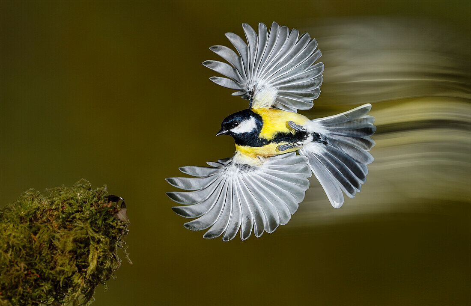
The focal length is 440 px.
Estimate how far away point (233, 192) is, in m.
0.37
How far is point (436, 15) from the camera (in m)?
0.47
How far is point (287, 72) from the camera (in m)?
0.38
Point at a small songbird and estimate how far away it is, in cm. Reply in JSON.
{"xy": [273, 139], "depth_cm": 37.8}
